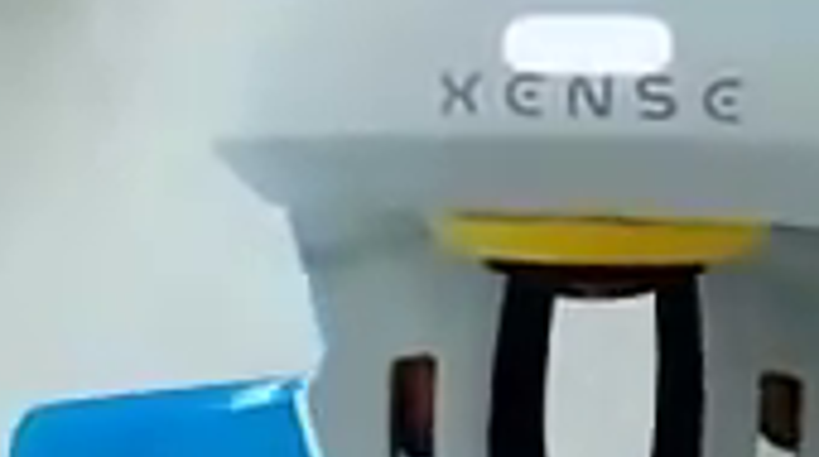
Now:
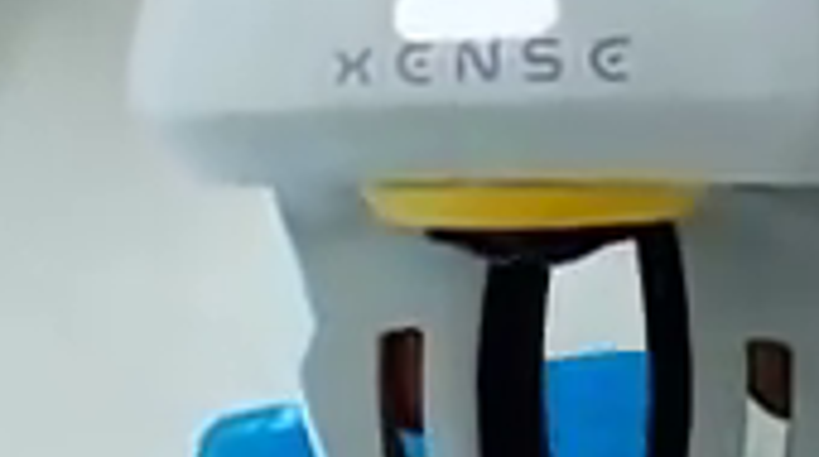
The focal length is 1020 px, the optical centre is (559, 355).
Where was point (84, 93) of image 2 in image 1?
out of view
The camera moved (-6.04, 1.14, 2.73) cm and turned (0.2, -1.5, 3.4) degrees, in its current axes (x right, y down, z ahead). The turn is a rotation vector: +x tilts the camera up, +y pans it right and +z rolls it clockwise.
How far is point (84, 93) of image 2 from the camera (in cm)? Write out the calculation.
In image 1: out of view, so can't triangulate
Depth by eye ≈ 41.2 cm
